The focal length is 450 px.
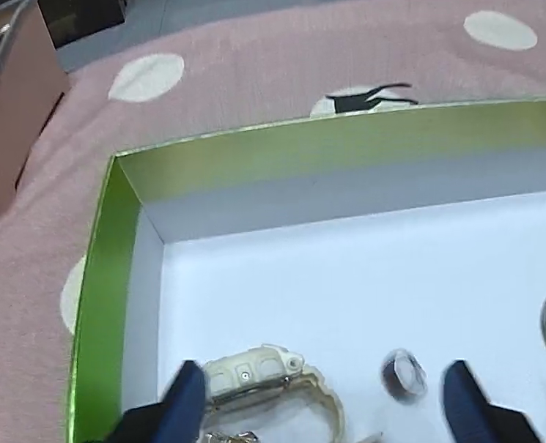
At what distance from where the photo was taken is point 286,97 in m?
0.32

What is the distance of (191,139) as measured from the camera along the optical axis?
7.65 inches

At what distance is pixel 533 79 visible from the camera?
307mm

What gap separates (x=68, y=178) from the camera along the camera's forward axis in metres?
0.31

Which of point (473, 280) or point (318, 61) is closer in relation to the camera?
point (473, 280)

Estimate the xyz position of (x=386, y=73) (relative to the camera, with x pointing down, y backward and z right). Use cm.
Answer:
(-11.5, -32.7, 8.5)

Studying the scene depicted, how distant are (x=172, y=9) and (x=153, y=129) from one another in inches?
53.18

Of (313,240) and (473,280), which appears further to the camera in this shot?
(313,240)

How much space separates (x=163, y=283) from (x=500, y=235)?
0.18 m

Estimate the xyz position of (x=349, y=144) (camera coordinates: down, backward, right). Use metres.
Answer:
(-0.035, -0.202, 0.034)

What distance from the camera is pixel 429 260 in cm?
22.1

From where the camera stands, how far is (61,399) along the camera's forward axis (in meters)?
0.20

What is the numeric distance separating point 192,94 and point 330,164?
175 millimetres

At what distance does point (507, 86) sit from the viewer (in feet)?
1.00

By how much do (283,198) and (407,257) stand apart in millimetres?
70

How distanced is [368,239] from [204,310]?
0.305ft

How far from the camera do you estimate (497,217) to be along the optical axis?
22.9cm

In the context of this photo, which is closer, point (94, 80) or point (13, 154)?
point (13, 154)

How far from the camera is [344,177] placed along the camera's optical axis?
219 millimetres

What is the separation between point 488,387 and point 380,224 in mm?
103

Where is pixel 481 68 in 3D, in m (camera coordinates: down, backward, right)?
(-0.127, -0.322, 0.165)

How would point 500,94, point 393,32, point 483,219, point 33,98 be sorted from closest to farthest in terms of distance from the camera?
point 483,219 < point 500,94 < point 33,98 < point 393,32

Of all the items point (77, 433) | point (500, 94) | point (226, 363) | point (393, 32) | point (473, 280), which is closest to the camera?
point (77, 433)
